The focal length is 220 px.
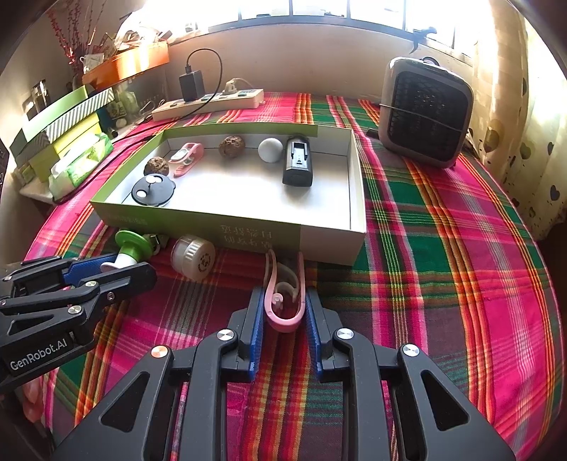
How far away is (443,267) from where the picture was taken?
5.31 inches

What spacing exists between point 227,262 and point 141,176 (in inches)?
6.79

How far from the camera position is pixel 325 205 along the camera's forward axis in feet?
0.58

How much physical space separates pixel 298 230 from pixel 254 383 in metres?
0.09

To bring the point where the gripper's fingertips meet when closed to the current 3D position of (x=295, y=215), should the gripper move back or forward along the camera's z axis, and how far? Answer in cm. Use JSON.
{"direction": "forward", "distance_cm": 4.1}

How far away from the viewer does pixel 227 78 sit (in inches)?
18.16

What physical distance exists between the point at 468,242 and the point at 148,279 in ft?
0.85

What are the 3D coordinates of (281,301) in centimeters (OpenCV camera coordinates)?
(0.0, 3.3, 11.1)

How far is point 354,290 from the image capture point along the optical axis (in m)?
0.13

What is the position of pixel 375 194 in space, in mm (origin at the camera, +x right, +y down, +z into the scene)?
(87, -40, 188)

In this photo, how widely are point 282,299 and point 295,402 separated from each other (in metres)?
0.06

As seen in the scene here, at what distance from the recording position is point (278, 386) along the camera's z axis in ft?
0.31

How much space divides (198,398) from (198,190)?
0.18 meters

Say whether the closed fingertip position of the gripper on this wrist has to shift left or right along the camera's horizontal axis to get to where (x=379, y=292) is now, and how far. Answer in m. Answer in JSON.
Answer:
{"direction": "right", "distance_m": 0.062}

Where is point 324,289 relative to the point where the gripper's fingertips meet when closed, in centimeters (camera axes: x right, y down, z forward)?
(2.5, -0.5, 0.2)

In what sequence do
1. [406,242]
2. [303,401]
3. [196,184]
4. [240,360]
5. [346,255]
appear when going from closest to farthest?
[240,360], [303,401], [346,255], [406,242], [196,184]

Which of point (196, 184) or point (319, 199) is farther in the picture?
point (196, 184)

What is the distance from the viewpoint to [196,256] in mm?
122

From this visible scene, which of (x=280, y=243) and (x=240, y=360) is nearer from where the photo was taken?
(x=240, y=360)

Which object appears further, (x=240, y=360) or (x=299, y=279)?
(x=299, y=279)

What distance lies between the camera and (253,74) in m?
0.45

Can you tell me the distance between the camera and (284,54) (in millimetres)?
397

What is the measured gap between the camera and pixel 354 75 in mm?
398

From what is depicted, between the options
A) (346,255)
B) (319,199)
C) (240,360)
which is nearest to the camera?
(240,360)

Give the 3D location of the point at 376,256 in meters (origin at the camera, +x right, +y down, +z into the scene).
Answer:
(0.067, 0.013, 0.145)

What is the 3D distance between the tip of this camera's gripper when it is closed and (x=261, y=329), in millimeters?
40

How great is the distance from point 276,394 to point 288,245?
88 millimetres
